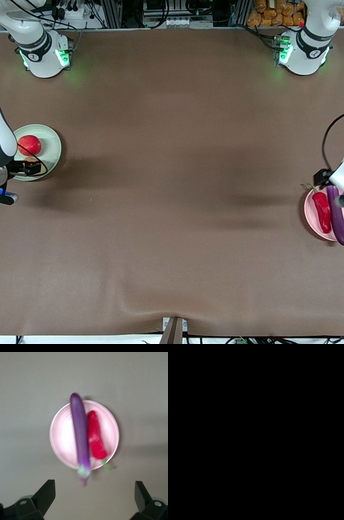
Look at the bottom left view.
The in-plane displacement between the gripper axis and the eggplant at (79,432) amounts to five centimetres left and six centimetres up.
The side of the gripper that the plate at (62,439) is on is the left.
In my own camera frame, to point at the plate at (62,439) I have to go up.
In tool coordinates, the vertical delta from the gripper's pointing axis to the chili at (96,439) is four centimetres up.
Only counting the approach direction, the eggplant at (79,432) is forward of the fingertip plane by nineteen centimetres.
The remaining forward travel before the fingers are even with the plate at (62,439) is twenty-five centimetres.
